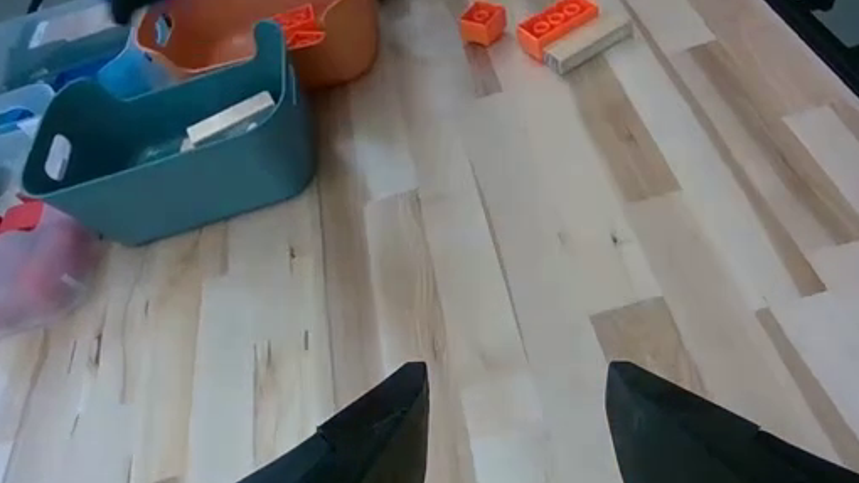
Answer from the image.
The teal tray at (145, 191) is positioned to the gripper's left.
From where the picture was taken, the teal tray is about 39 centimetres away.
